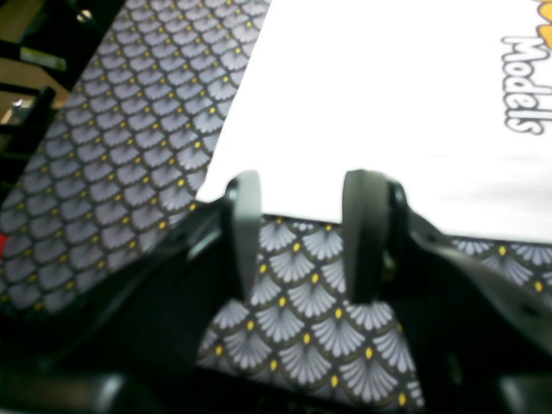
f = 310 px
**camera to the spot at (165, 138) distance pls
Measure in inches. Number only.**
12.3

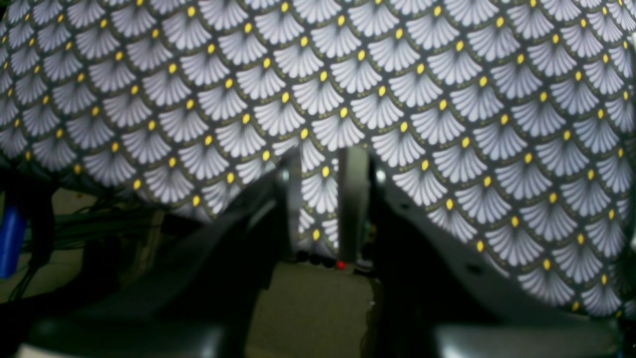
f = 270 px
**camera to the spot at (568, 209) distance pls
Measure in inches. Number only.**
6.3

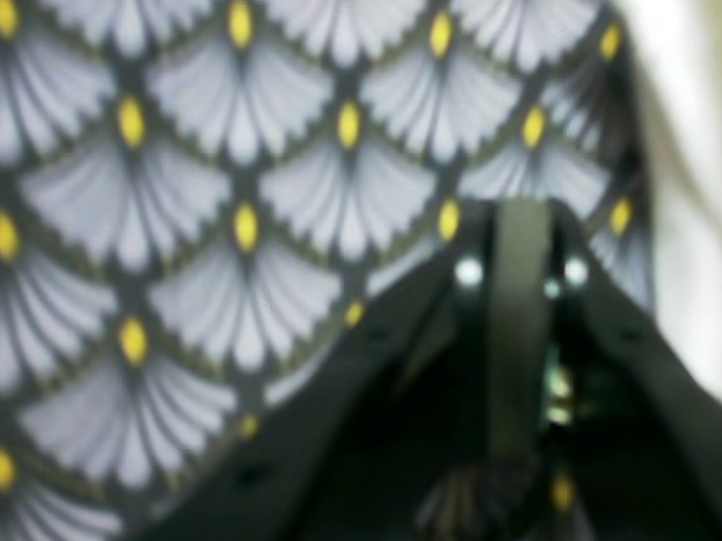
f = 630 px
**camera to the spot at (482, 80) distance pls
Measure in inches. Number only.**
5.1

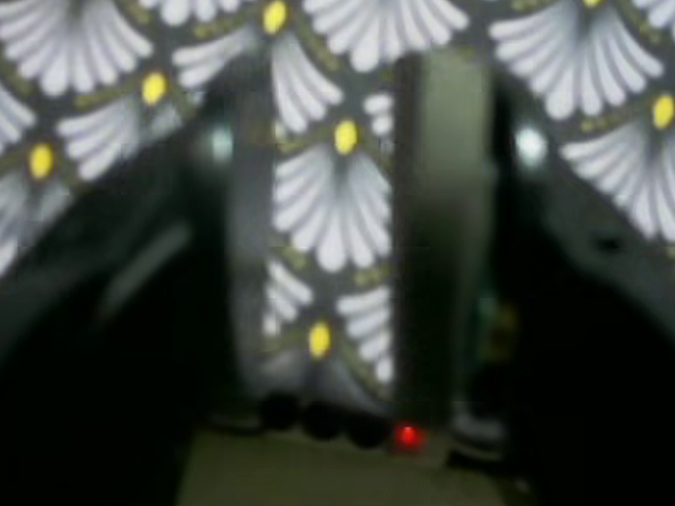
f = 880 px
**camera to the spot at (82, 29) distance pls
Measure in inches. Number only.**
6.7

